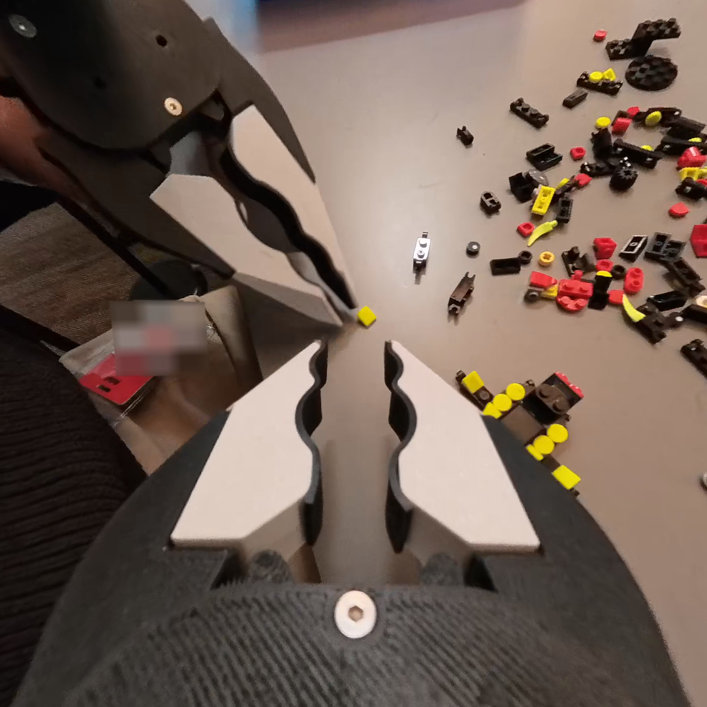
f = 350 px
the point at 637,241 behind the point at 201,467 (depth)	5.1in
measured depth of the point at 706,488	5.9in
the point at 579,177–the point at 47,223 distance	68.5in
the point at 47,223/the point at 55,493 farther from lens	the point at 47,223
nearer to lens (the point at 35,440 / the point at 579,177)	the point at 35,440
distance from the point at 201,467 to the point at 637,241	10.0in
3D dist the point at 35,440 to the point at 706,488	12.0in
